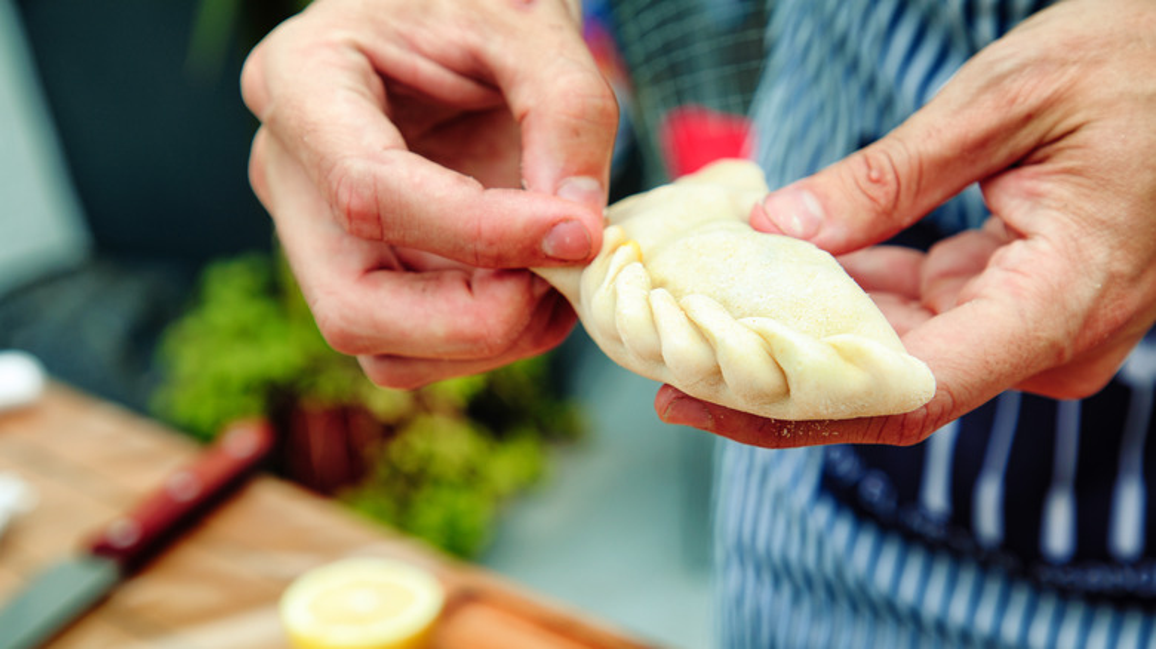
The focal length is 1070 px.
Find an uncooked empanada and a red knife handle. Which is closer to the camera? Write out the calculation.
Uncooked empanada: at (737, 308), depth ≈ 27.4 cm
Red knife handle: at (184, 495), depth ≈ 47.7 cm
Depths: 27.4 < 47.7
Answer: uncooked empanada
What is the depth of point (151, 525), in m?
0.457
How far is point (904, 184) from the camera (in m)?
0.278
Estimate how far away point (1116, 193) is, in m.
0.263
